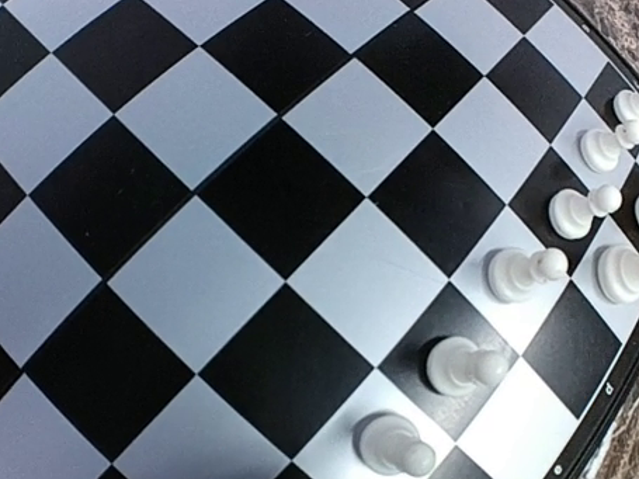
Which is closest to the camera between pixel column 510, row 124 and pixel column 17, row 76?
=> Pixel column 17, row 76.
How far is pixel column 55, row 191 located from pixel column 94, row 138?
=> About 0.018 meters.
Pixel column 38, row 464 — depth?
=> About 0.096 meters.
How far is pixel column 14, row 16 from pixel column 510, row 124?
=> About 0.162 meters.
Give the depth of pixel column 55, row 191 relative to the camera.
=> About 0.112 meters.
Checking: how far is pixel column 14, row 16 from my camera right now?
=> About 0.120 meters.
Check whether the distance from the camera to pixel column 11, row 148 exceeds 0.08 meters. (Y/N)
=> Y.
